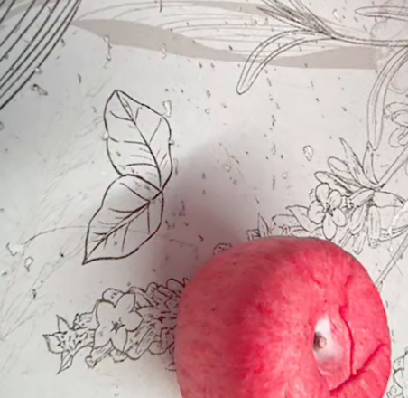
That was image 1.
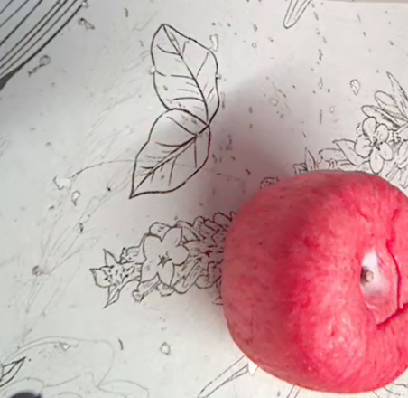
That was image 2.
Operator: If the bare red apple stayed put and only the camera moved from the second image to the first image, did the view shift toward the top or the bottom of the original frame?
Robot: the top
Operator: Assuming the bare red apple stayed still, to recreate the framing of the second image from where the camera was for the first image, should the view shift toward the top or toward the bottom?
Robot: toward the bottom
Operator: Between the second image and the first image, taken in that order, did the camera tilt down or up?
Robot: up
